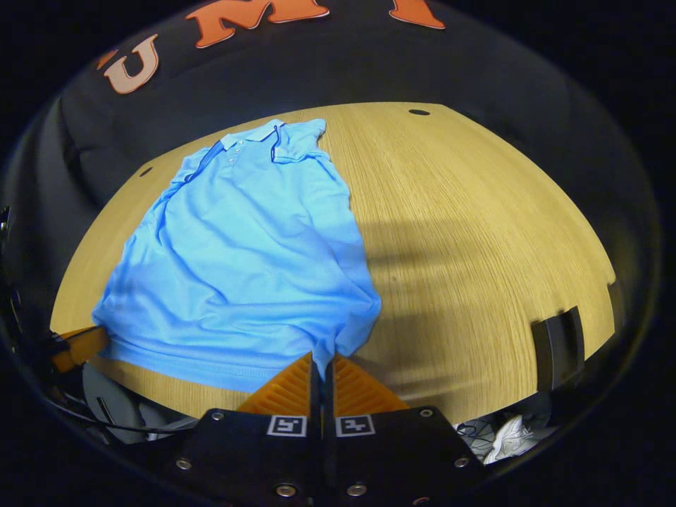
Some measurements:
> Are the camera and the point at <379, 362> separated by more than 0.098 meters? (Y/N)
Y
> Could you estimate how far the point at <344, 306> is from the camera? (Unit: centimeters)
Estimated at 15.7 centimeters.
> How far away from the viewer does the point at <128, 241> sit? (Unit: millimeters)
226 millimeters or so.
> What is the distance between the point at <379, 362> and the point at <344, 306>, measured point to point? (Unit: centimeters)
roughly 5.2 centimeters
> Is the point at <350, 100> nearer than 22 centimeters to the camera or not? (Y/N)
N
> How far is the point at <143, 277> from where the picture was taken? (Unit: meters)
About 0.190 meters.
